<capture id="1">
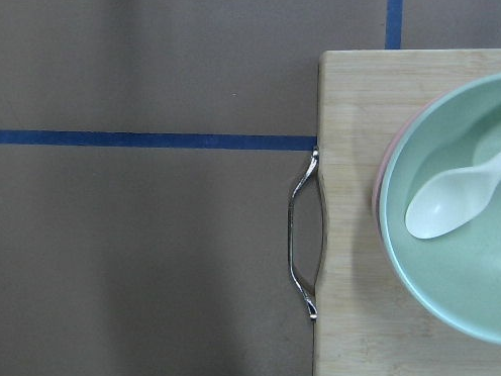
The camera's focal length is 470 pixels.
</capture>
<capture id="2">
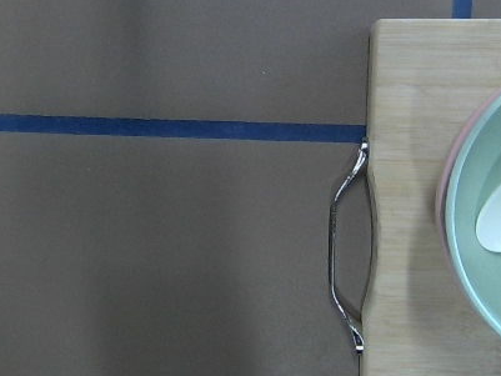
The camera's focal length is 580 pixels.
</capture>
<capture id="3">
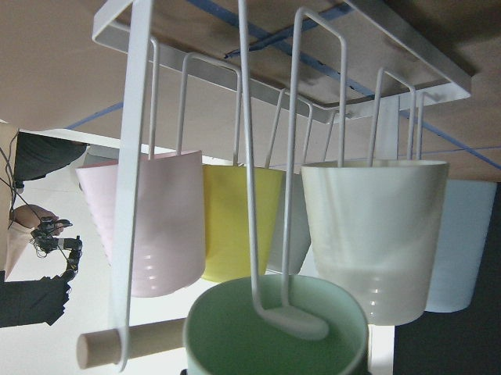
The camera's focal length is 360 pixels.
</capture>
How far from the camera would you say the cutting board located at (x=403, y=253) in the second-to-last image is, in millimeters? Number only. 310
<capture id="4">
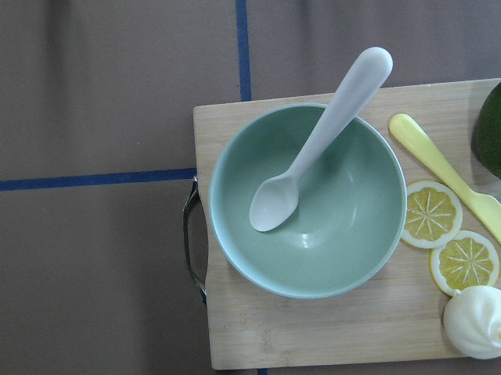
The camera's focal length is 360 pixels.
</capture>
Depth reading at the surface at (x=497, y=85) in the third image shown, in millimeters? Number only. 277
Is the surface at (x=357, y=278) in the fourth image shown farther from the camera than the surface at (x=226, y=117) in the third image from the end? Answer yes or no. No
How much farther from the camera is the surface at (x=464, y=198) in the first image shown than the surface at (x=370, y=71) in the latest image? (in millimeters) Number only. 51
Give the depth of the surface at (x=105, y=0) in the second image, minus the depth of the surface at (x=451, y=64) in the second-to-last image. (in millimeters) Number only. 80
